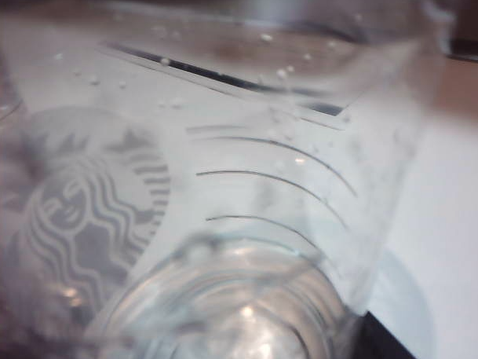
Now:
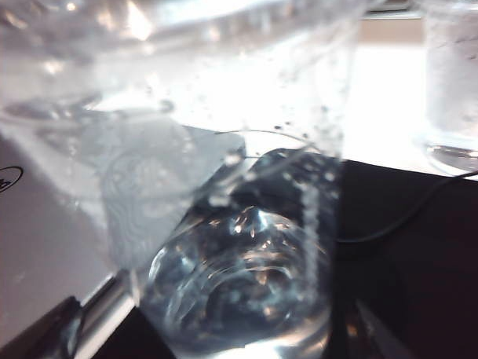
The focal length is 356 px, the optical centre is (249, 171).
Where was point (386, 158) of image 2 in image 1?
out of view
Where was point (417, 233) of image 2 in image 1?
out of view
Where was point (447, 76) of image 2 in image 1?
out of view
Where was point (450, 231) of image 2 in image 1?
out of view
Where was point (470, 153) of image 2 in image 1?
out of view
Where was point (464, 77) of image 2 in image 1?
out of view
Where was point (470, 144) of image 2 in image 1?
out of view
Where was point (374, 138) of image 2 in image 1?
out of view
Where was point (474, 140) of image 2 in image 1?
out of view
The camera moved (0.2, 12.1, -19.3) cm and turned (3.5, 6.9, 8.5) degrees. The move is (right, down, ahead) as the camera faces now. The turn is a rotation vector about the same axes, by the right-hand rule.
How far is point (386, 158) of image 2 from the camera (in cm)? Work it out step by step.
Same point in image 1: out of view, so can't triangulate
Depth by eye ≈ 25.7 cm
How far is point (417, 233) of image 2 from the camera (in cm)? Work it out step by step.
Same point in image 1: out of view, so can't triangulate
Depth by eye ≈ 19.2 cm
